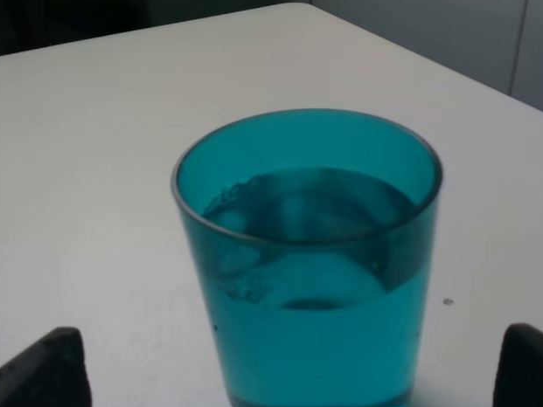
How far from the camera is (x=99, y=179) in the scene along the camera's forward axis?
33.5 cm

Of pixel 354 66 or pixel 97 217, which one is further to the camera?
pixel 354 66

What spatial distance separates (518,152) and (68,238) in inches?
10.50

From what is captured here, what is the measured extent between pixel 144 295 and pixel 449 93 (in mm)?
274

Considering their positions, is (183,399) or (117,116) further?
(117,116)

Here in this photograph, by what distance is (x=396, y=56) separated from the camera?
46.2 centimetres

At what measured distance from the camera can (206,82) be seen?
1.480ft

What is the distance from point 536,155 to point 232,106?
21.5 centimetres

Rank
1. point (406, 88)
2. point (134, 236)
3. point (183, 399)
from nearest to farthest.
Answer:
point (183, 399)
point (134, 236)
point (406, 88)

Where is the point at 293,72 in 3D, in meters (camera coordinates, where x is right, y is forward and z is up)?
(0.019, 0.452, 0.112)

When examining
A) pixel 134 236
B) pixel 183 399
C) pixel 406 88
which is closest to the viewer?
pixel 183 399

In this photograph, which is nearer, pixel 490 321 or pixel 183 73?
pixel 490 321

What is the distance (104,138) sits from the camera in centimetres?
38.2

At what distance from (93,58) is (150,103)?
0.139 meters

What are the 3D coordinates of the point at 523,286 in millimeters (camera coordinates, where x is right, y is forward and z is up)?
(111, 234, -37)

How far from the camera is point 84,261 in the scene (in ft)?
0.885

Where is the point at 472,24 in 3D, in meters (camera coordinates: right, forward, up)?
(0.206, 0.548, 0.184)

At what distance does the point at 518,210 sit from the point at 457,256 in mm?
51

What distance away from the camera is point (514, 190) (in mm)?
291

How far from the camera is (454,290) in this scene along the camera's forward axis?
9.24 inches

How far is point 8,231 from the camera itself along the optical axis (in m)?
0.297

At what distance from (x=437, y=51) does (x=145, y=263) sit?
1.557ft

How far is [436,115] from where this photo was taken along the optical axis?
1.212ft
